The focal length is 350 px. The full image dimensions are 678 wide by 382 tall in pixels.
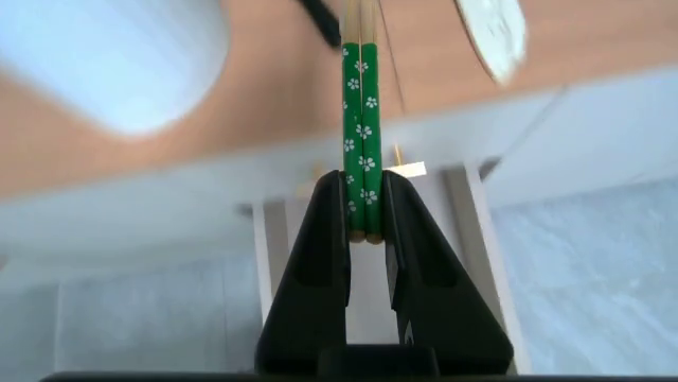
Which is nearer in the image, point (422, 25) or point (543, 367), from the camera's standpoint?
point (422, 25)

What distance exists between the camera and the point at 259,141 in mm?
281

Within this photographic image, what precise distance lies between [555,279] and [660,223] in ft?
1.023

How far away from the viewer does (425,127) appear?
287 millimetres

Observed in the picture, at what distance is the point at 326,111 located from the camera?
281mm

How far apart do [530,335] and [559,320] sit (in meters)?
0.086

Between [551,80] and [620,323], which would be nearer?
[551,80]

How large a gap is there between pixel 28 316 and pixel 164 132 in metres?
1.079

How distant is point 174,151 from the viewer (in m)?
0.288

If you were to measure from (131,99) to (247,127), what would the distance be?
89 mm

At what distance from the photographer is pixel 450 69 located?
277 millimetres

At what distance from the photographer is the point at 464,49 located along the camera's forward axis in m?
0.282

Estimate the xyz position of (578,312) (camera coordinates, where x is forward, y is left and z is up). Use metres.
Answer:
(0.894, -0.630, -0.318)

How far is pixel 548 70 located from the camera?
0.267 m

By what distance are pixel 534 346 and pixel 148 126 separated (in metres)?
1.014

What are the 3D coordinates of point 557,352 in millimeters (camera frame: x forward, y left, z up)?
(884, -569, -419)

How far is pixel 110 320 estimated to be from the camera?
1.034 metres

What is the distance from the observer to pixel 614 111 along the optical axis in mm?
325

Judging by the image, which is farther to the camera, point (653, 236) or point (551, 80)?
point (653, 236)

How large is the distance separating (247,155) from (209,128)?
0.136 ft

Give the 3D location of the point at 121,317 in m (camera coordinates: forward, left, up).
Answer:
(1.031, 0.650, -0.382)
